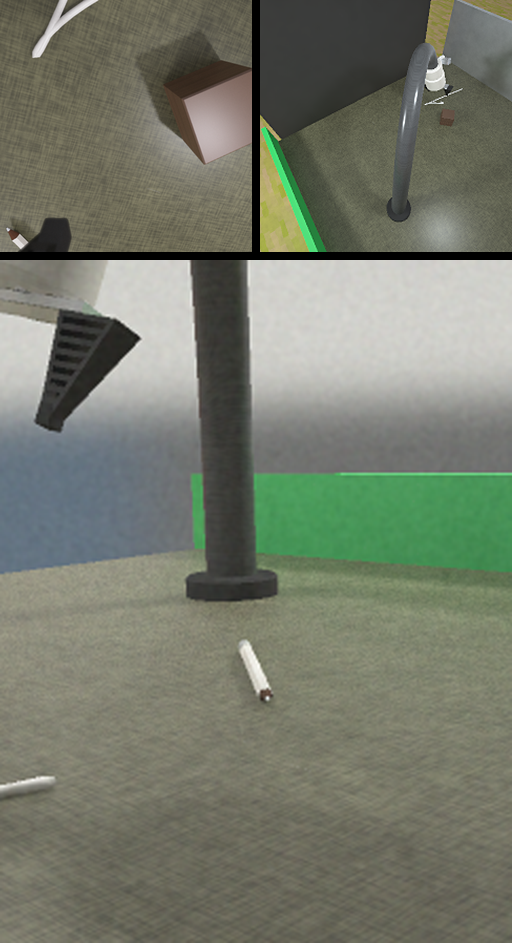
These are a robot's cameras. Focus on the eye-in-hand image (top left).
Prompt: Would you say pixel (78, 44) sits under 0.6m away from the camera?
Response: yep

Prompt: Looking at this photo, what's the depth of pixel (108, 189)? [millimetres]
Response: Around 286mm.

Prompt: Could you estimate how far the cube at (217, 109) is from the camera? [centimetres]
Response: 21.3cm or so.

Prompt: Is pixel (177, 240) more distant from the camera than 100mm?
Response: yep

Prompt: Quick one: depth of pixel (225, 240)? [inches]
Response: Maybe 12.8in.

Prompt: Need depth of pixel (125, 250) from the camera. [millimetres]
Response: Approximately 310mm.

